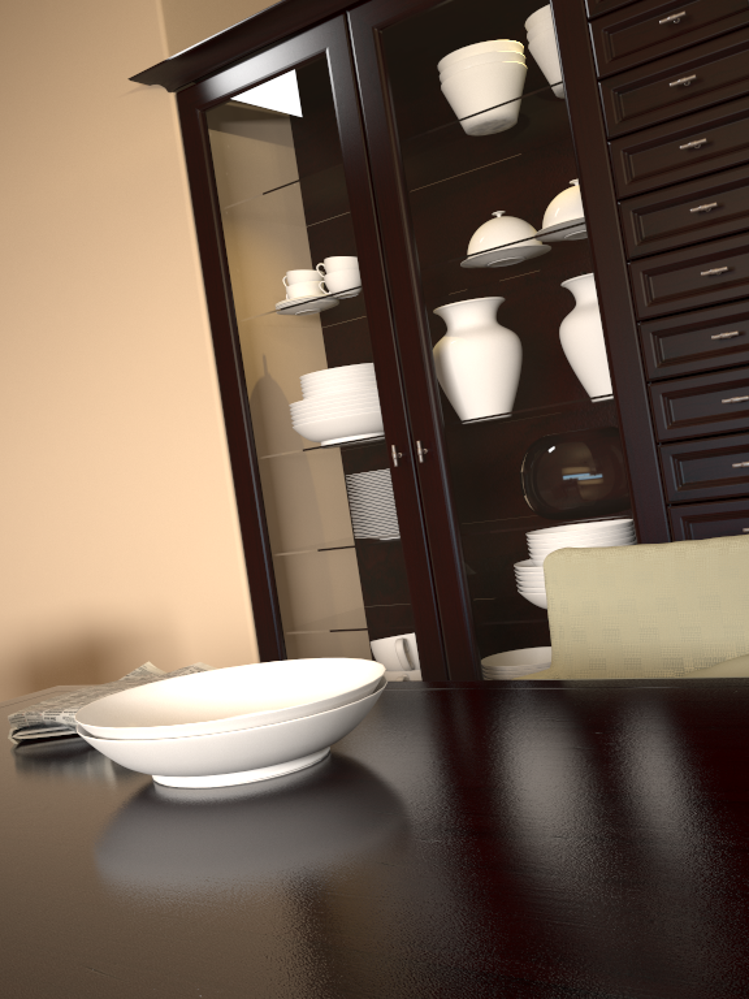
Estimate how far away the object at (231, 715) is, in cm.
104.1
